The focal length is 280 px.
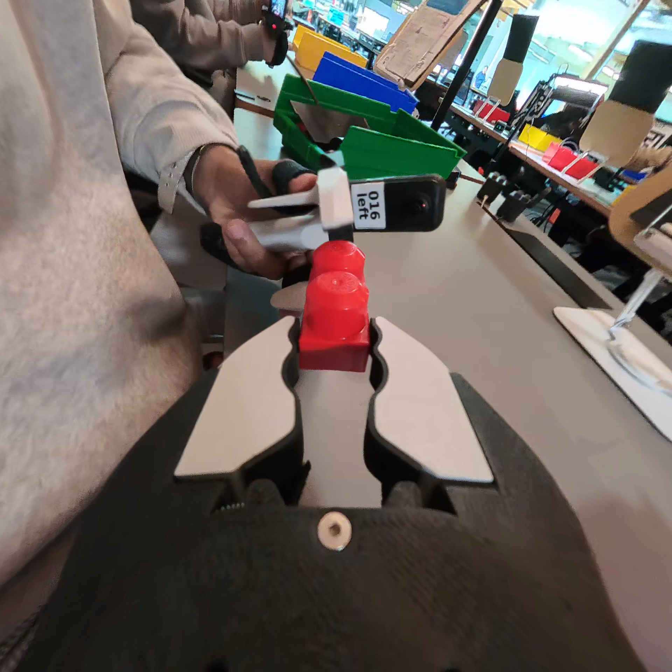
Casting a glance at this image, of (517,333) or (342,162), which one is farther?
(517,333)

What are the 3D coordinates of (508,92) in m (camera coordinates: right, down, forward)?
(1.325, -1.872, 2.171)

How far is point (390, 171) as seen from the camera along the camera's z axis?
18.60 inches

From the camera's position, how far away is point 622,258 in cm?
163.5

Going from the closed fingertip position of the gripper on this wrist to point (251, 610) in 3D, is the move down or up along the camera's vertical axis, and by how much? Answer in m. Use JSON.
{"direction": "down", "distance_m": 0.047}

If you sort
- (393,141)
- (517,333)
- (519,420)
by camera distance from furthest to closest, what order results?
(393,141), (517,333), (519,420)

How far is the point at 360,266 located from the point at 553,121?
134.70 inches

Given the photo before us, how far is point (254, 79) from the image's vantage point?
763 millimetres

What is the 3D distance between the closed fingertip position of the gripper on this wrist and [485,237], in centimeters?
55.7

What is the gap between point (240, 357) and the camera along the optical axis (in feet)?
0.33

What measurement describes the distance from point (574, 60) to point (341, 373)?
7679 millimetres

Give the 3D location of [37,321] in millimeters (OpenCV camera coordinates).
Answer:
(-164, -8, 155)

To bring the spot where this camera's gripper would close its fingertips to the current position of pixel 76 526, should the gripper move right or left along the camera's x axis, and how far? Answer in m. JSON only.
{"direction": "left", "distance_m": 0.138}

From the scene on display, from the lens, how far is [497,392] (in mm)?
289

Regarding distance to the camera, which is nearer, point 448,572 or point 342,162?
point 448,572

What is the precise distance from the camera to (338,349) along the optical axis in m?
0.12

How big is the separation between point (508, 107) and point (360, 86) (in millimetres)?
3279

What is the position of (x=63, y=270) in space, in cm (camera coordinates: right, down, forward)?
(-17.0, -4.1, 17.6)

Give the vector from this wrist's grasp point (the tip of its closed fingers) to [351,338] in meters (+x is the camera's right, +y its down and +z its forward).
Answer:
(0.007, 0.008, -0.025)

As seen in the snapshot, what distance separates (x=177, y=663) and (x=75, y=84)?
304 millimetres

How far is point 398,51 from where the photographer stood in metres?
1.08

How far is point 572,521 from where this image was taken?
0.187 feet

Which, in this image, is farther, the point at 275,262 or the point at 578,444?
the point at 578,444

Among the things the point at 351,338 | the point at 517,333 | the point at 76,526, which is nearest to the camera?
the point at 351,338

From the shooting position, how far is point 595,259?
5.928ft

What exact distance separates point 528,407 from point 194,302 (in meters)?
0.35

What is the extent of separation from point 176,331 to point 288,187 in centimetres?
15.2
